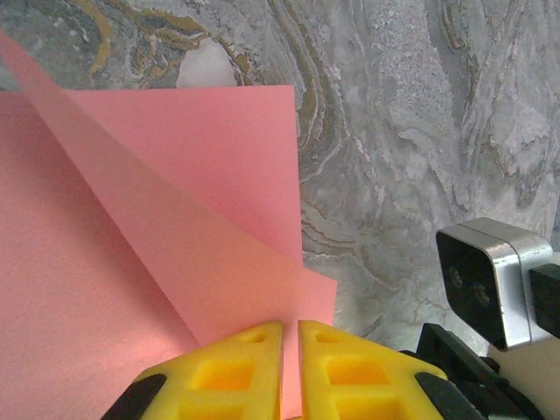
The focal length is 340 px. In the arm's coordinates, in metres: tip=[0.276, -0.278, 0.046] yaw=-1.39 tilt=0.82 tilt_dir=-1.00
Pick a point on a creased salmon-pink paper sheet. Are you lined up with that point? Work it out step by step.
Creased salmon-pink paper sheet: at (82, 240)
Where the gripper would land if lowered vertically: (225, 305)
Gap right in the image: about -0.041 m
Gap up in the image: about 0.031 m
Image right, in the arm's axes = (cos(yaw), sin(yaw)) = (cos(-1.39), sin(-1.39)) = (0.180, -0.984)
Image up, in the arm's axes = (-sin(yaw), cos(yaw)) = (0.984, 0.180)
Move = gap right * image right + gap up * image up = -0.041 * (0.180, -0.984) + 0.031 * (0.984, 0.180) = (0.023, 0.046) m
Target = tip + move = (0.276, -0.278) + (0.023, 0.046) = (0.299, -0.232) m
Length of the move = sqrt(0.023^2 + 0.046^2) = 0.051 m
Lined up (within 0.02 m)? 0.051 >= 0.02, so no
